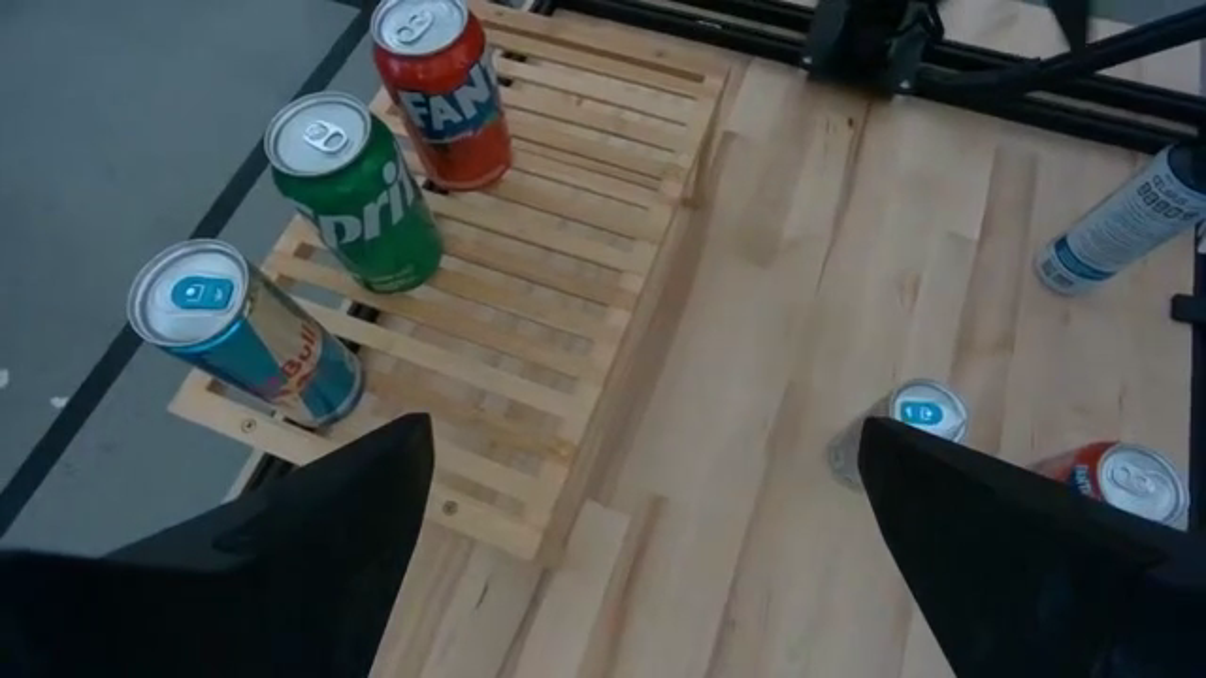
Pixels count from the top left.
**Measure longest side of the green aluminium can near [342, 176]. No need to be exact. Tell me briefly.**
12 cm, roughly.

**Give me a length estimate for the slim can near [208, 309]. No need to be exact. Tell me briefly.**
Best guess, 13 cm.

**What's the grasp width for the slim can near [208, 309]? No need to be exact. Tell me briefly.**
5 cm or so.

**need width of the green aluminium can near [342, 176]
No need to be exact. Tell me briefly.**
roughly 6 cm

